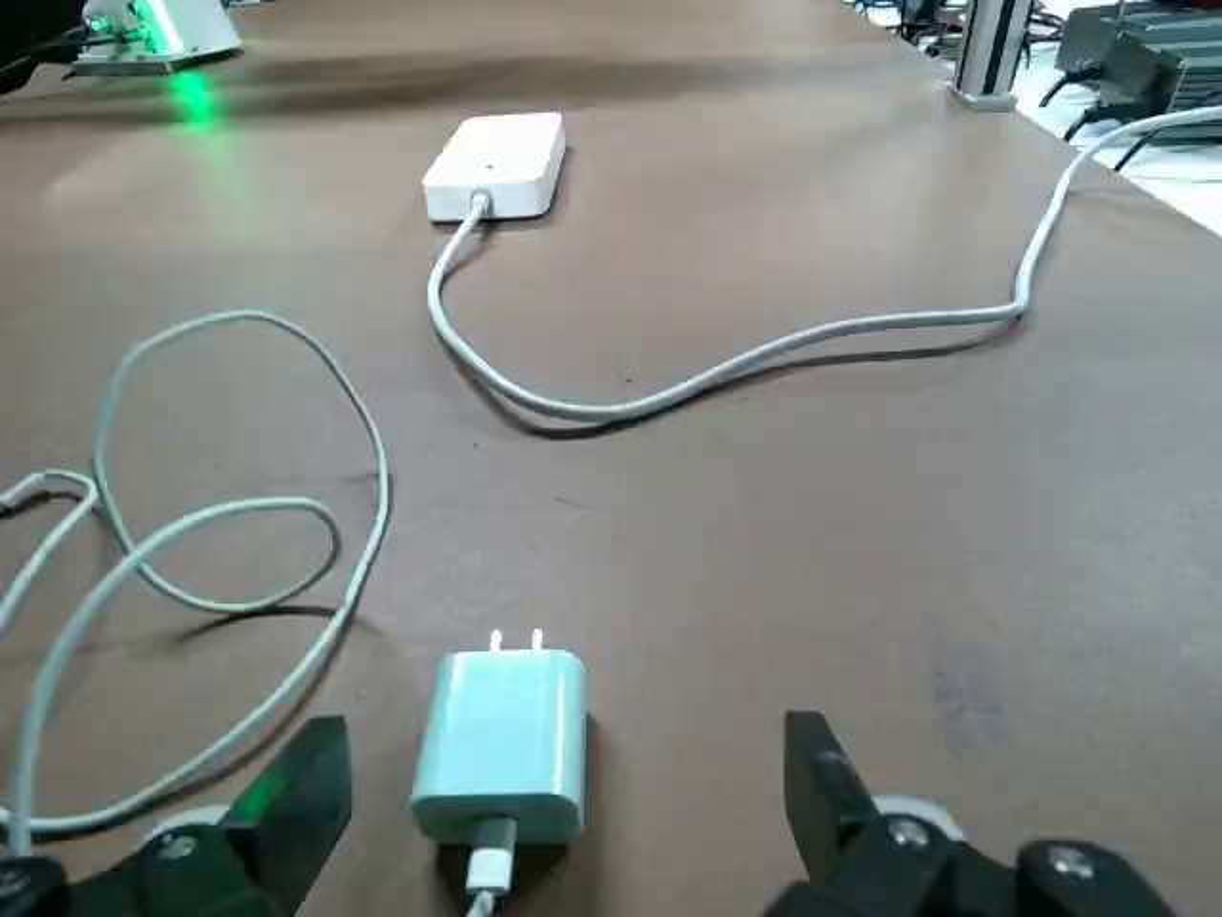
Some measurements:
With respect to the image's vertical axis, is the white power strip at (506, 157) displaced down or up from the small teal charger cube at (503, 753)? up
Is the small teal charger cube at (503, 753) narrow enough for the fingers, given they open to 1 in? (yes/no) no
